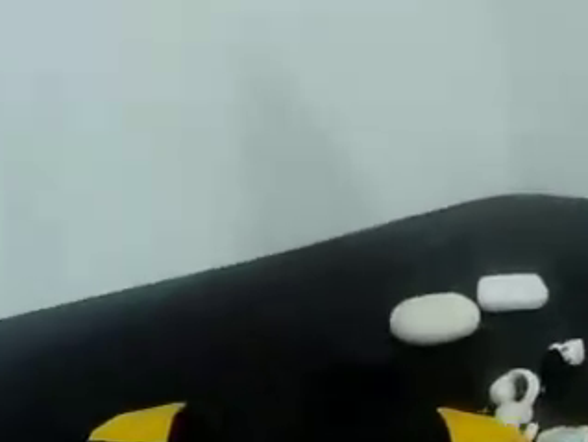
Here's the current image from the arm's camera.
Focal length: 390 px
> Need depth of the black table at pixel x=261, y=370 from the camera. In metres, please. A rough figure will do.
Roughly 0.25 meters.
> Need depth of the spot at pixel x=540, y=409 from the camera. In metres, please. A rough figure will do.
Roughly 0.15 meters.
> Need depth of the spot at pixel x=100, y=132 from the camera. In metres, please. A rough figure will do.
Roughly 0.47 meters.
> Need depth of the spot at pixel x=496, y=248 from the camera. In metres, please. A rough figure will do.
Roughly 0.43 meters.
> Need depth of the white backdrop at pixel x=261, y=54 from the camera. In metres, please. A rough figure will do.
Roughly 0.55 meters.
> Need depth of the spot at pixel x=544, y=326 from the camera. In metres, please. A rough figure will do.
Roughly 0.23 meters.
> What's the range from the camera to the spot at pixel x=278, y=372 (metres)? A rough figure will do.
Estimated at 0.25 meters.
